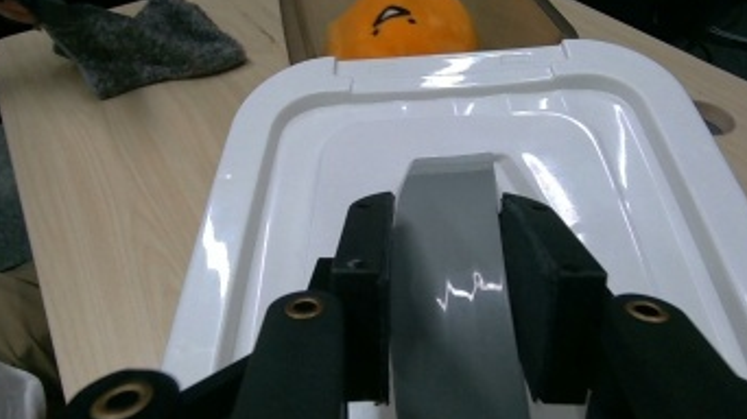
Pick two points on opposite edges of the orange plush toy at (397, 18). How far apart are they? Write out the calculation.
Physical size ≈ 10.6 cm
Edge pixels: (333, 23), (468, 14)
Size in pixels = √((468 − 333)² + (23 − 14)²) = 135 px
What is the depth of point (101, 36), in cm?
43.7
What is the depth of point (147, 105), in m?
0.448
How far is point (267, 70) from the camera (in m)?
0.484
